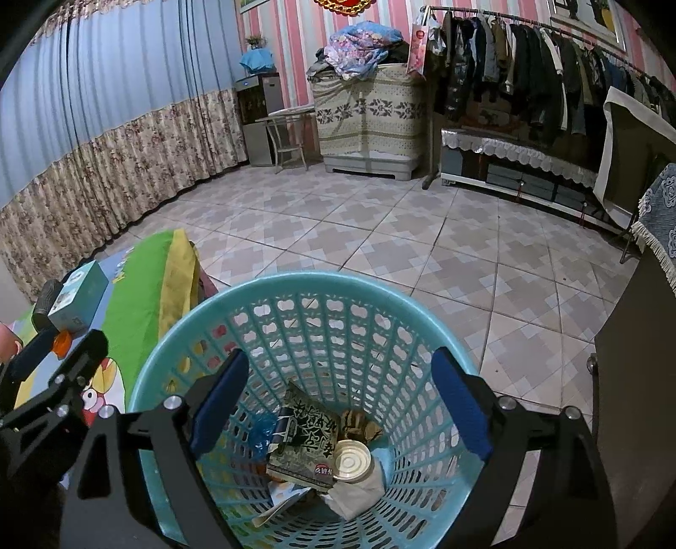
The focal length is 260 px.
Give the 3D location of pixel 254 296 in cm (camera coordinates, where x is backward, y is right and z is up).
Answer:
(-22.4, -7.5, -1.7)

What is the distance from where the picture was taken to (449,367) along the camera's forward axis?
0.093 metres

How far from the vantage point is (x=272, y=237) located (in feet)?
4.230

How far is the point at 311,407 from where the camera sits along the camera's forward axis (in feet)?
0.947

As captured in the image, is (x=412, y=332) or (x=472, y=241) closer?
(x=412, y=332)

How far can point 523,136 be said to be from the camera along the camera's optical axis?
1.365 meters

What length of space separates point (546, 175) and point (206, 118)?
2991mm

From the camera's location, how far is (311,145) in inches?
89.72

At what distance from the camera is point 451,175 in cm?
159.4

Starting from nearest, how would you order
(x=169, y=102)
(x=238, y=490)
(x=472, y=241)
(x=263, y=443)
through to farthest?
1. (x=238, y=490)
2. (x=263, y=443)
3. (x=472, y=241)
4. (x=169, y=102)

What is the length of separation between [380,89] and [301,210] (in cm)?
98.1

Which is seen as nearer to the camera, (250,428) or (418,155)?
(250,428)

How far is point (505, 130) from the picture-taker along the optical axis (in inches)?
56.25

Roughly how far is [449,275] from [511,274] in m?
0.286

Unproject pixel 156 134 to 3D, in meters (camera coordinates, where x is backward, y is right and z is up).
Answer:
(-1.701, -1.687, 1.320)

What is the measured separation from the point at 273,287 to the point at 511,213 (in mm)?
1600

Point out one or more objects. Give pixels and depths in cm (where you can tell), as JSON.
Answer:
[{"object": "white round lid", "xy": [352, 461], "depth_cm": 26.7}, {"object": "turquoise lattice trash basket", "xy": [321, 303], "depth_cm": 23.4}, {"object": "dark snack wrapper", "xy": [301, 434], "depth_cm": 25.7}, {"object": "dark cabinet", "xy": [634, 381]}]

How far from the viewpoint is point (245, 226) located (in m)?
1.425
